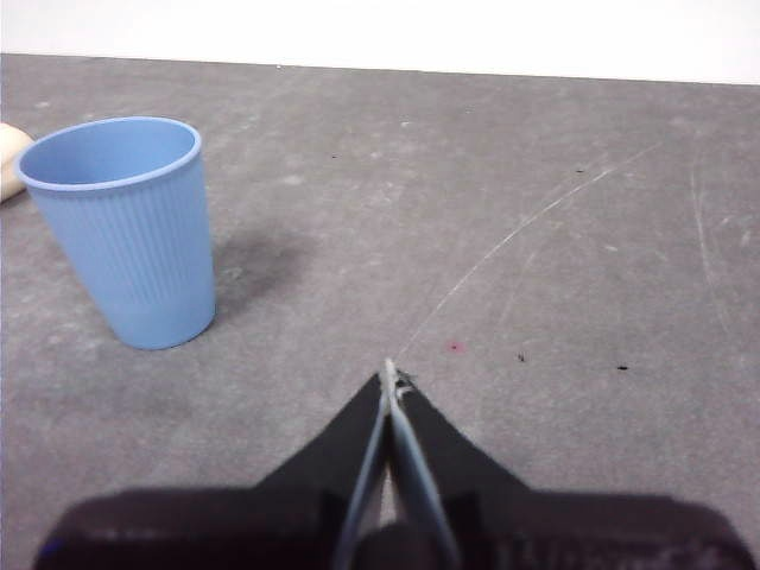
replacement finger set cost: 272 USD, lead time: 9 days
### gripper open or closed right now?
It looks closed, with the fingertips together.

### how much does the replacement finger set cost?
272 USD

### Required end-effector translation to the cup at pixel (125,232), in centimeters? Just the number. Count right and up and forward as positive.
-11.8, 0.7, 11.8

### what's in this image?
A light blue ribbed cup stands on a scuffed grey surface, with part of a pale object behind it at the left edge and dark gripper fingers at the bottom.

